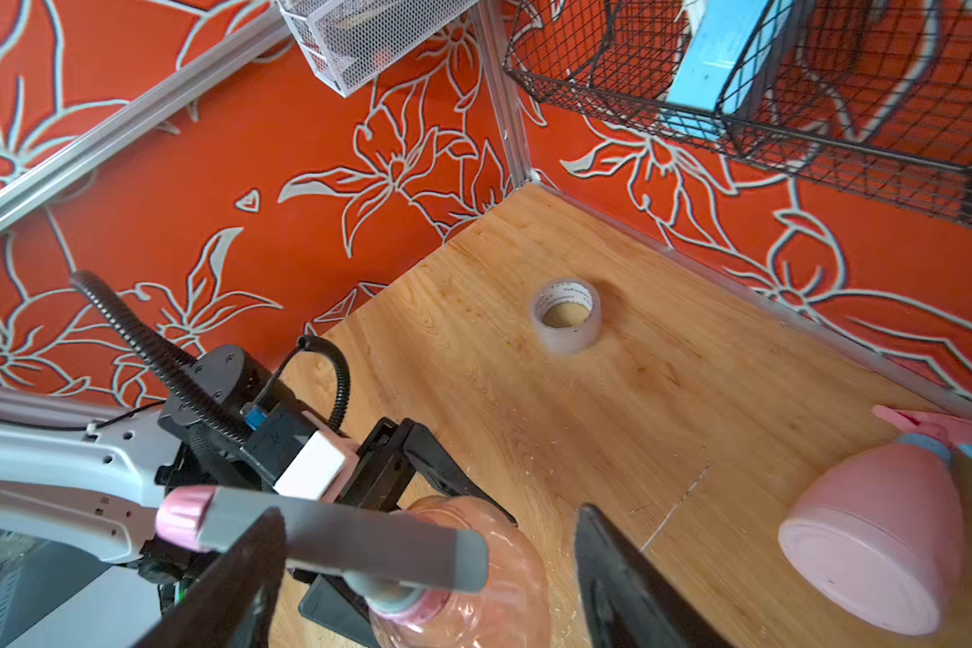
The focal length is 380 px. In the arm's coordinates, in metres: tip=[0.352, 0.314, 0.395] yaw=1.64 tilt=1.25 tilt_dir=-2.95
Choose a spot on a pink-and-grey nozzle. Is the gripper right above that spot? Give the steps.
Pink-and-grey nozzle: pixel (347, 546)
Spot straight below the gripper: (448, 539)
Offset right in the picture ~ -0.023 m
Offset up in the picture ~ -0.002 m
Picture right, in the arm's axes = (cos(yaw), sin(yaw)) = (cos(1.64), sin(1.64)) = (-0.069, 0.998)
Picture up, in the arm's axes = (-sin(yaw), cos(yaw)) = (-0.998, -0.069)
Move = offset right * picture right + offset up * picture up = -0.023 * (-0.069, 0.998) + (-0.002) * (-0.998, -0.069) = (0.004, -0.023) m
New position = tip + move = (0.352, 0.314) + (0.004, -0.023) = (0.356, 0.291) m
Length of the move = sqrt(0.004**2 + (-0.023)**2) = 0.023 m
Lined up (within 0.02 m)? 0.023 >= 0.02, so no
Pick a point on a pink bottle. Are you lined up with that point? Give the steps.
Pink bottle: pixel (869, 544)
Spot straight below the gripper: (448, 539)
Offset right in the picture ~ 0.214 m
Offset up in the picture ~ 0.045 m
Picture right, in the arm's axes = (cos(yaw), sin(yaw)) = (cos(1.64), sin(1.64)) = (-0.069, 0.998)
Picture up, in the arm's axes = (-sin(yaw), cos(yaw)) = (-0.998, -0.069)
Move = offset right * picture right + offset up * picture up = 0.214 * (-0.069, 0.998) + 0.045 * (-0.998, -0.069) = (-0.060, 0.210) m
New position = tip + move = (0.352, 0.314) + (-0.060, 0.210) = (0.292, 0.524) m
Length of the move = sqrt((-0.060)**2 + 0.210**2) = 0.218 m
Lined up (within 0.02 m)? 0.218 >= 0.02, so no
